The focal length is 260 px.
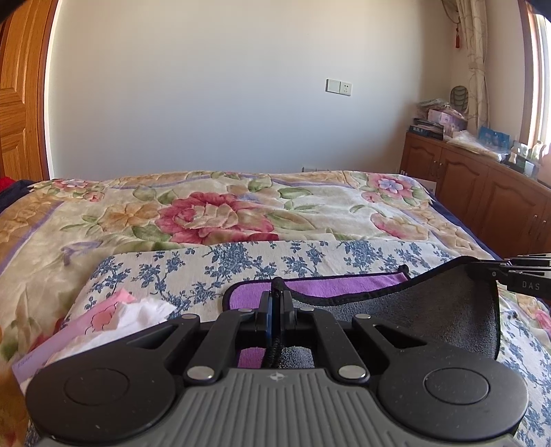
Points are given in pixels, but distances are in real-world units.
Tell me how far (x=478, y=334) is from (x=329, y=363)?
20.8 cm

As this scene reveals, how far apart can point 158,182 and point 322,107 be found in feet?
3.794

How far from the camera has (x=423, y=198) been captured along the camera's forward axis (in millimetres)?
815

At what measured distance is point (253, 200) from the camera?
66.5 cm

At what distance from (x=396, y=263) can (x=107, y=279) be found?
475mm

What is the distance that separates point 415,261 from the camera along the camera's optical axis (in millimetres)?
430

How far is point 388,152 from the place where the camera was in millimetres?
1644

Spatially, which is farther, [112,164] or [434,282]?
[112,164]

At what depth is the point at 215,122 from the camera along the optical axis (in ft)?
4.432

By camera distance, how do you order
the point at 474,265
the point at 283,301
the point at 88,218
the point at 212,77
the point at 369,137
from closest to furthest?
1. the point at 283,301
2. the point at 474,265
3. the point at 88,218
4. the point at 212,77
5. the point at 369,137

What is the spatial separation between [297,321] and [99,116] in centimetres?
169.9

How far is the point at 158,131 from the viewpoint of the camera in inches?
51.01

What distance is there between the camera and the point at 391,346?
69 mm

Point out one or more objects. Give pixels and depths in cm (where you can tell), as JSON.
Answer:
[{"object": "pink tissue box", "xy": [103, 327]}, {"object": "blue-flowered cloth", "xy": [241, 261], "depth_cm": 39.0}, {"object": "towel", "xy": [406, 313], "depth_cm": 20.5}, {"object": "floral bedspread", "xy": [214, 220], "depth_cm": 54.8}, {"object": "wooden cabinet", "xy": [486, 194], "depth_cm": 98.3}]

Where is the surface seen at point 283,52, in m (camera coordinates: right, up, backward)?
(0.032, 1.087, -1.213)

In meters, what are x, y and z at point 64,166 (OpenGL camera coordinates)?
(-1.421, 0.482, -1.215)

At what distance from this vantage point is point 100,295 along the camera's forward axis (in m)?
0.278

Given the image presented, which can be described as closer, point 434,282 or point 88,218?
point 434,282
